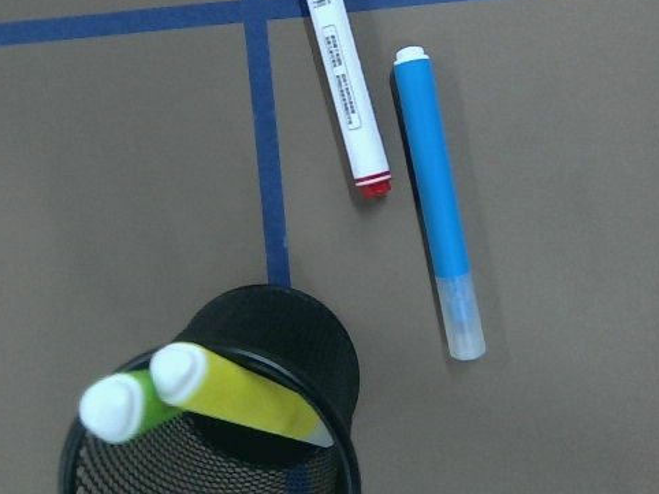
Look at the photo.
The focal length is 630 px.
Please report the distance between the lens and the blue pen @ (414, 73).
Approximately 10 inches.

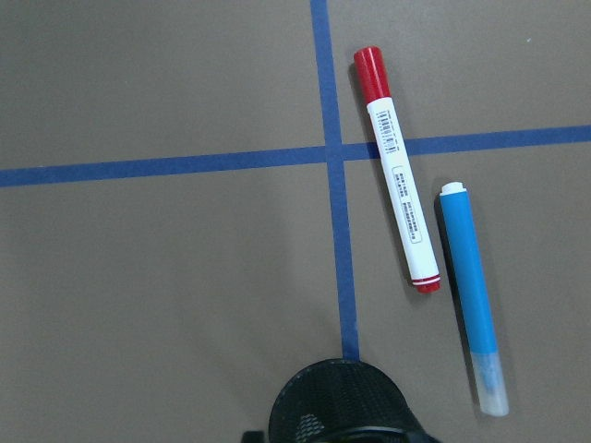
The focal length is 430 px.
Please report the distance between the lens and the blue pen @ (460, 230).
Approximately 9 inches.

